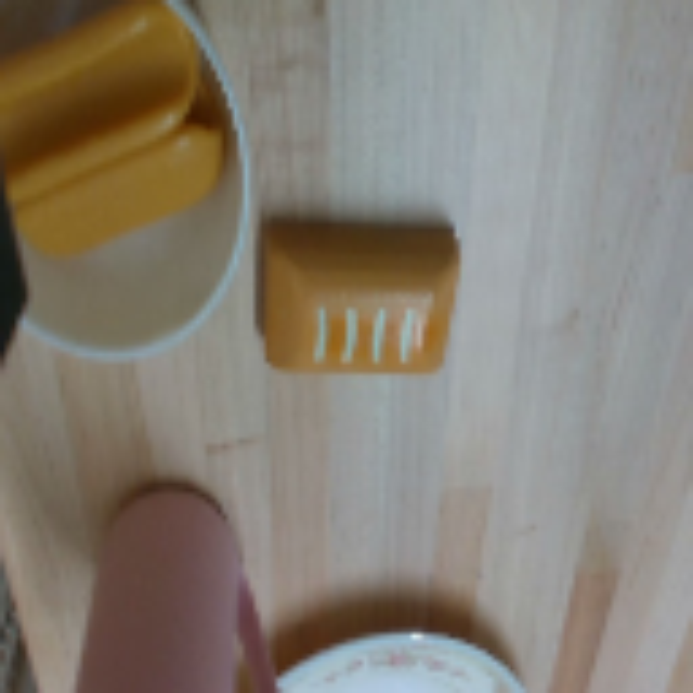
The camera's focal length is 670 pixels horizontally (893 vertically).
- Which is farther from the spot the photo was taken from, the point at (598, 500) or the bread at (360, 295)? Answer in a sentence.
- As for the point at (598, 500) and the bread at (360, 295), the farther away is the point at (598, 500).
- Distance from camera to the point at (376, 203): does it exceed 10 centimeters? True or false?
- True
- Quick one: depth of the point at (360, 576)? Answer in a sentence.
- From where the picture was taken, the point at (360, 576) is about 43.0 centimeters away.
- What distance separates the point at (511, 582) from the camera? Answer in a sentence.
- In camera coordinates, the point at (511, 582) has a depth of 44.5 centimeters.
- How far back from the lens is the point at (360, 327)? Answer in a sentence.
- In camera coordinates, the point at (360, 327) has a depth of 31.7 centimeters.
